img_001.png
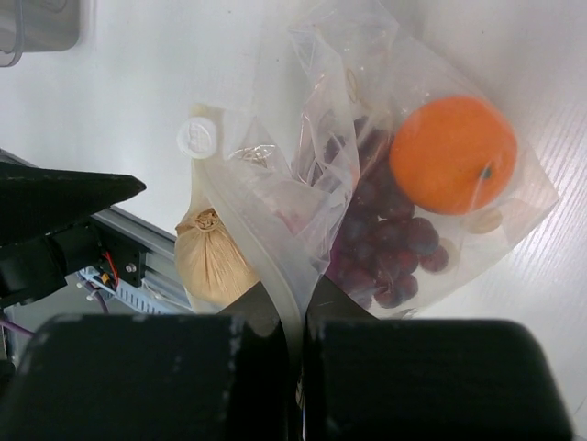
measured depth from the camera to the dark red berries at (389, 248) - 30.1cm
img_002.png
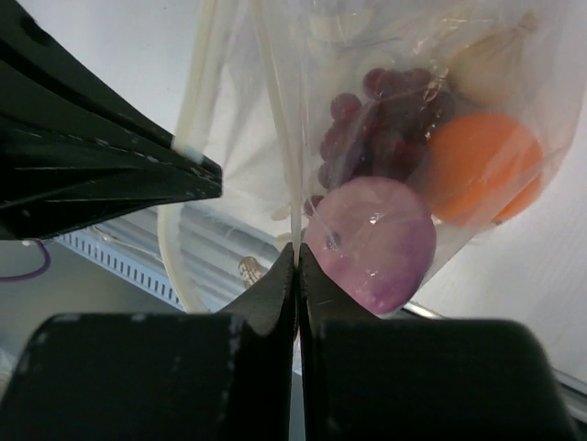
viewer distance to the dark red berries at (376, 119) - 27.3cm
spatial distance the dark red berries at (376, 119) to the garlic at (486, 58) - 8.3cm
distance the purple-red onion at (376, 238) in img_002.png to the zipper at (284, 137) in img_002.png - 15.7cm
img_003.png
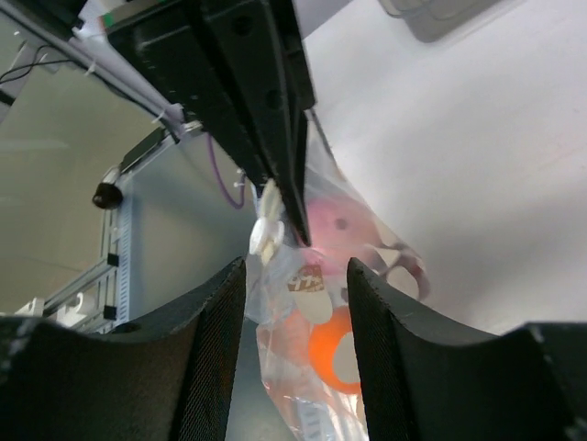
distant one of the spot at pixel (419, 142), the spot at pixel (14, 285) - The spot at pixel (14, 285)
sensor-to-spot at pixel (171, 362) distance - 6.6cm
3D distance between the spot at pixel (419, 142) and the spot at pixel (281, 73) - 33.3cm
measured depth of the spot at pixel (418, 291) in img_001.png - 32.4cm
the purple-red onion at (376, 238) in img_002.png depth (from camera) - 19.6cm
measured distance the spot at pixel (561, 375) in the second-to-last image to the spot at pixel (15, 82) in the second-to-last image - 42.6cm
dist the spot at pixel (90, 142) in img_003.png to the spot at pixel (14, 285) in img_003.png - 41.2cm
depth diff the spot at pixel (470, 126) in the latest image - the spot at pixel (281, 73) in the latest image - 26.0cm
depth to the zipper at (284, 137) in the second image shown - 31.7cm
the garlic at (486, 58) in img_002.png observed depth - 24.2cm
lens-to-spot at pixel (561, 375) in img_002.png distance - 31.8cm
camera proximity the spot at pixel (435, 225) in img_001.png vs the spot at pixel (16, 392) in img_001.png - The spot at pixel (16, 392) in img_001.png
